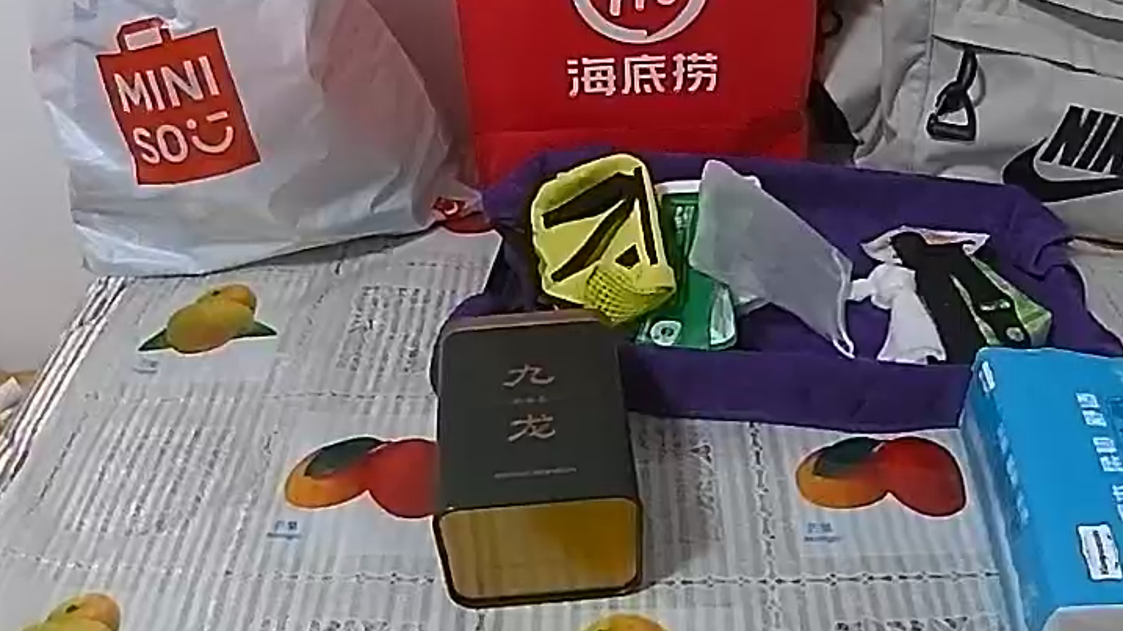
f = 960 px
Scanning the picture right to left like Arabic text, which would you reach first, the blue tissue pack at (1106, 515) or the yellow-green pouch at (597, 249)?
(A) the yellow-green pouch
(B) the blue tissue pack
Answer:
(B) the blue tissue pack
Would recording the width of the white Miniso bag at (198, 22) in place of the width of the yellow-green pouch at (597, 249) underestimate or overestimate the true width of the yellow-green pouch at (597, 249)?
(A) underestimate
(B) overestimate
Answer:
(B) overestimate
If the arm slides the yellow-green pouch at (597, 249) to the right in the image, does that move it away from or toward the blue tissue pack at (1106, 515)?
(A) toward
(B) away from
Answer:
(A) toward
